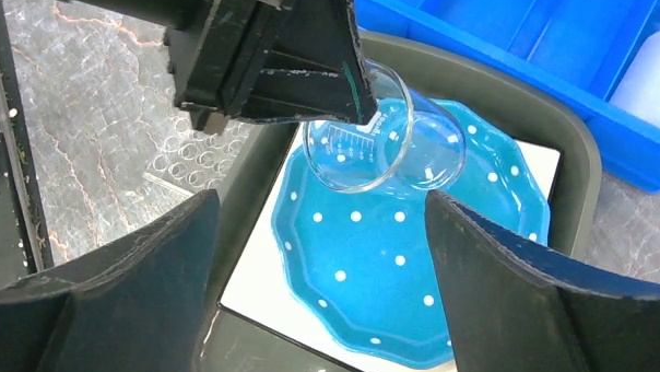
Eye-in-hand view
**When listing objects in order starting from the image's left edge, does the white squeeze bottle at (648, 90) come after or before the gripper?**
After.

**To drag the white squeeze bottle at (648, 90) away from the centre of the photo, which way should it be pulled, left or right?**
Right.

